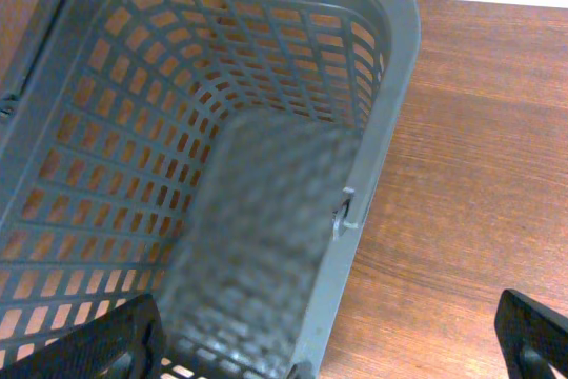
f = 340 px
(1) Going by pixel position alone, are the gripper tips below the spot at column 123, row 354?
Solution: No.
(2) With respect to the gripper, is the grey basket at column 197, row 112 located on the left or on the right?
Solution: Going by the photo, left.
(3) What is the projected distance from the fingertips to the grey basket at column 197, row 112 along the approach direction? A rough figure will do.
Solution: Estimated 15 in.
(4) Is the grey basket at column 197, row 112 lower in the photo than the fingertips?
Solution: No.
